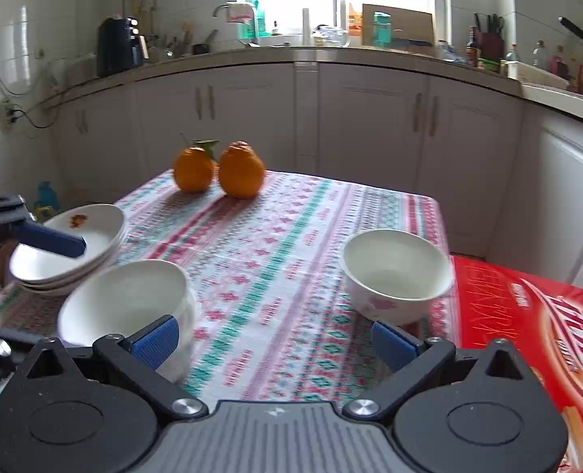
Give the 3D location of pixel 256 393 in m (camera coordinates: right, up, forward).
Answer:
(-0.026, -0.121, 0.207)

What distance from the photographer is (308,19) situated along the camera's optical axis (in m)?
1.17

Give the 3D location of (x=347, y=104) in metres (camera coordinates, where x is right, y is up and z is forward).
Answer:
(0.198, 0.463, 0.967)

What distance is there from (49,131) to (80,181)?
0.42 meters

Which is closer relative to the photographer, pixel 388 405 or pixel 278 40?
pixel 388 405

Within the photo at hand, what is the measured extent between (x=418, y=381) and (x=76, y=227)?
47.7cm

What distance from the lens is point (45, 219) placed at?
103.8 cm

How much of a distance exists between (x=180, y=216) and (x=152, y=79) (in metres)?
1.01

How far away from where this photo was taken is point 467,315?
28.5 cm

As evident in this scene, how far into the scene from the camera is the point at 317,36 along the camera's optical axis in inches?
47.29

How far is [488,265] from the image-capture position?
36.1 centimetres

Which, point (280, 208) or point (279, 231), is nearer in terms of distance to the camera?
point (279, 231)

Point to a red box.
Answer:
[528, 336]

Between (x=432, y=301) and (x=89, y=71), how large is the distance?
1.82 meters

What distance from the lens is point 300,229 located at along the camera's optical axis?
0.42 m

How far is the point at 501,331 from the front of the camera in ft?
0.85

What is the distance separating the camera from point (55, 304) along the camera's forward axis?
10.62 inches

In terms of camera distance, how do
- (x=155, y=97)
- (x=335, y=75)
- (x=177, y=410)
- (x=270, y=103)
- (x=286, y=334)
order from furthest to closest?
(x=155, y=97) > (x=270, y=103) > (x=335, y=75) > (x=286, y=334) > (x=177, y=410)
